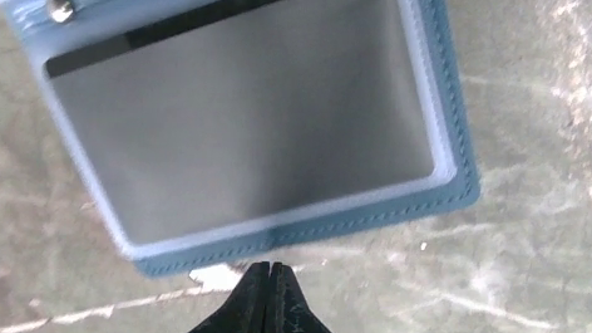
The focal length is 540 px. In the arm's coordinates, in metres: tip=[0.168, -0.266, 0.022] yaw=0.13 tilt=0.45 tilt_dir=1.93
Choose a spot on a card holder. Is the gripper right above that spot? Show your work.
Card holder: pixel (247, 76)
Where the gripper would land: (281, 248)
Gap right in the picture ≈ -0.007 m
Gap up in the picture ≈ 0.053 m
Picture right, in the arm's axes = (cos(yaw), sin(yaw)) = (cos(0.13), sin(0.13)) = (0.992, 0.130)
Picture up, in the arm's axes = (-sin(yaw), cos(yaw)) = (-0.130, 0.992)
Move = gap right · picture right + gap up · picture up = -0.007 · (0.992, 0.130) + 0.053 · (-0.130, 0.992) = (-0.014, 0.052) m
Goal = tip + move = (0.168, -0.266) + (-0.014, 0.052) = (0.154, -0.214) m
Distance to move = √((-0.014)² + 0.052²) = 0.054 m
Lined up (within 0.02 m)? 0.054 ≥ 0.02, so no
